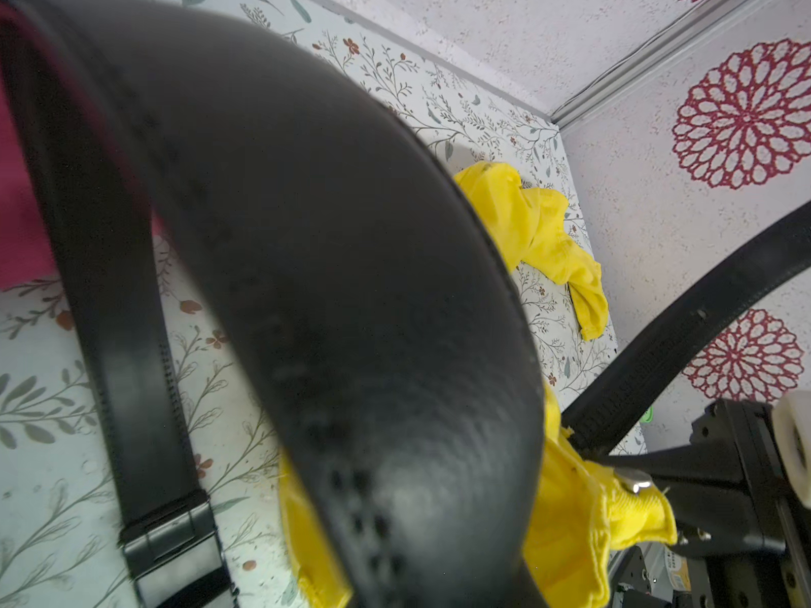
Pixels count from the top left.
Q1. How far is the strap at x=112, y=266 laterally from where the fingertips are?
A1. From here, 182 mm to the left.

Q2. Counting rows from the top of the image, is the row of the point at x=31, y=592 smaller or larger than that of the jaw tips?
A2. The row number is larger for the point at x=31, y=592.

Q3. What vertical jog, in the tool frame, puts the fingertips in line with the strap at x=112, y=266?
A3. Just 20 mm up.

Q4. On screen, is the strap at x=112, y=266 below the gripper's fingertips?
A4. No.

